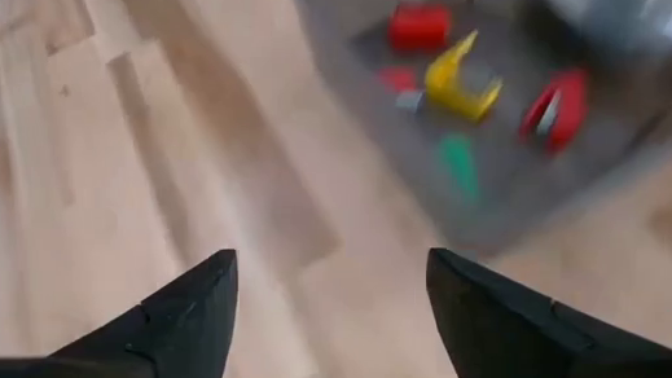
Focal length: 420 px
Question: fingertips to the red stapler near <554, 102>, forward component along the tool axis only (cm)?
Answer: About 13.6 centimeters.

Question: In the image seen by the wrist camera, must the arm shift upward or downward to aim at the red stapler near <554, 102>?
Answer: That's a move up.

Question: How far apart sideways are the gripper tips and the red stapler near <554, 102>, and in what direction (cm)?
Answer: Close to 12.9 centimeters right.

